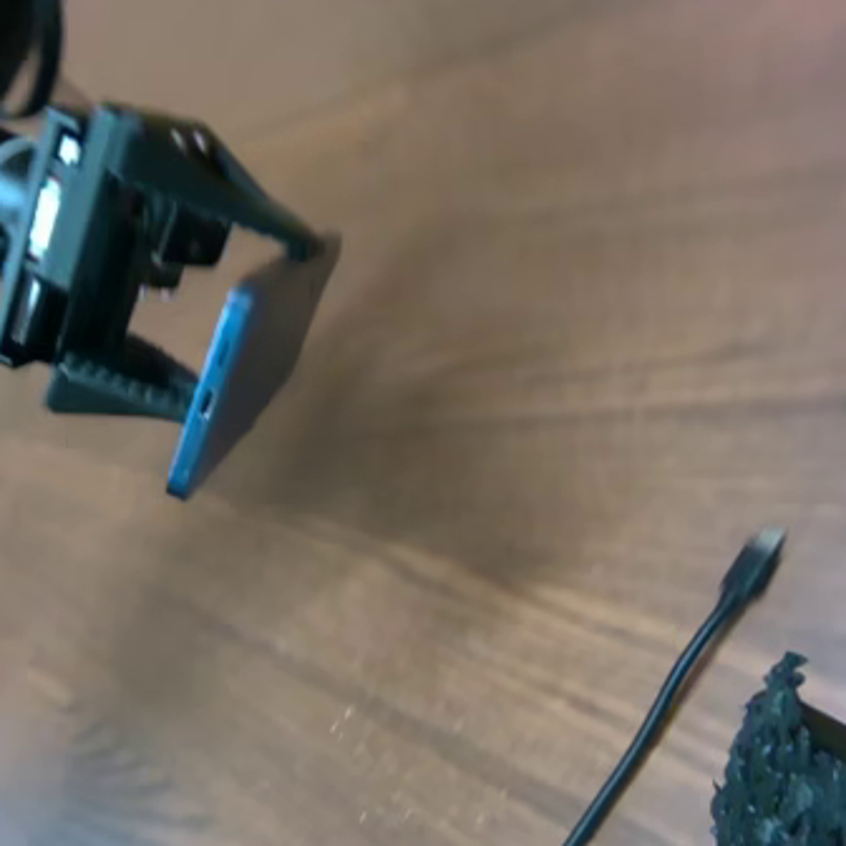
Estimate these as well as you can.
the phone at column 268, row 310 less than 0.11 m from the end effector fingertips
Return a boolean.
false
